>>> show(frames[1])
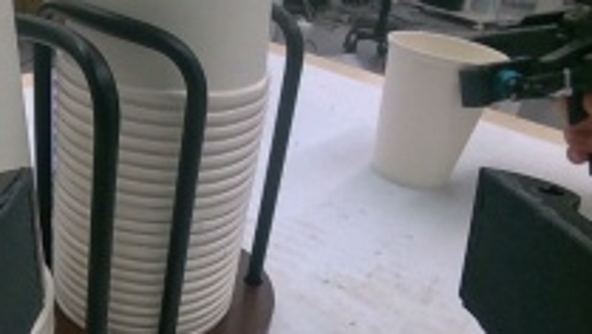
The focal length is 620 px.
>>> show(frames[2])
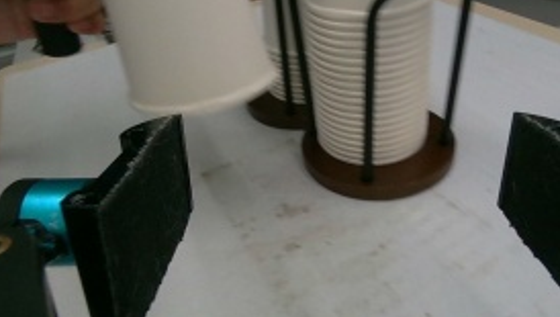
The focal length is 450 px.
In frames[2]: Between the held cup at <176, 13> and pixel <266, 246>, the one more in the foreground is the held cup at <176, 13>.
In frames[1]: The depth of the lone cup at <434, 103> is 0.405m.
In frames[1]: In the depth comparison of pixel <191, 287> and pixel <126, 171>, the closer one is pixel <126, 171>.
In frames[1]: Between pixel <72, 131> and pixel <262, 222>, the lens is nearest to pixel <72, 131>.
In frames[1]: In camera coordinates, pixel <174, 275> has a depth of 0.200m.
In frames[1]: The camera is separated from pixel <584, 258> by 0.082m.
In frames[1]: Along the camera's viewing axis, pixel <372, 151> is 0.480m out.
